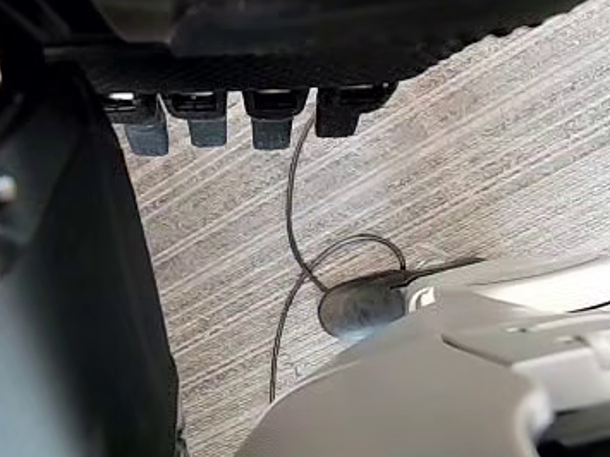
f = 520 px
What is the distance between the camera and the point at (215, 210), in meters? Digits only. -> 0.646
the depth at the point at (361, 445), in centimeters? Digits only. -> 7.0
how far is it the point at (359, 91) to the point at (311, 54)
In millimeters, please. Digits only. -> 28
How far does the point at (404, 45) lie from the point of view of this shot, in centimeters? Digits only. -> 7.2
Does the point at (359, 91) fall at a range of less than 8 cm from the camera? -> no
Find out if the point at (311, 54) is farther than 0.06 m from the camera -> yes
